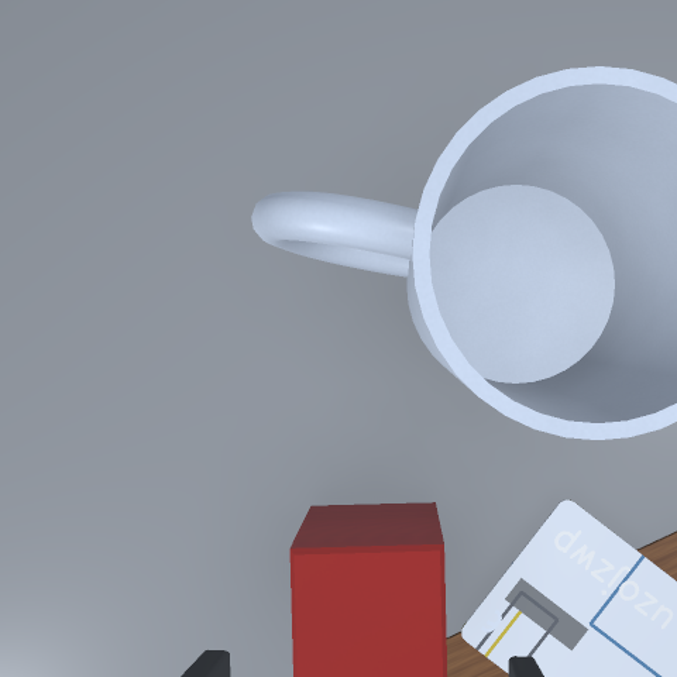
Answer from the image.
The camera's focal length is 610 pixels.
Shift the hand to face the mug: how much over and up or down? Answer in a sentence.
Aligning the claw with the mug in the gripper frame takes 5.6 centimeters to the right and 8.9 centimeters up.

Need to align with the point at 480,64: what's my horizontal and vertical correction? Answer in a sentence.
The lateral and vertical move bringing the gripper in line with the point at 480,64 is 2.8 centimeters to the right and 14.6 centimeters up.

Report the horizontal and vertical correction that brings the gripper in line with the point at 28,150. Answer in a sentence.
The sideways and vertical offset from the gripper's axis to the point at 28,150 is 10.9 centimeters to the left and 11.9 centimeters up.

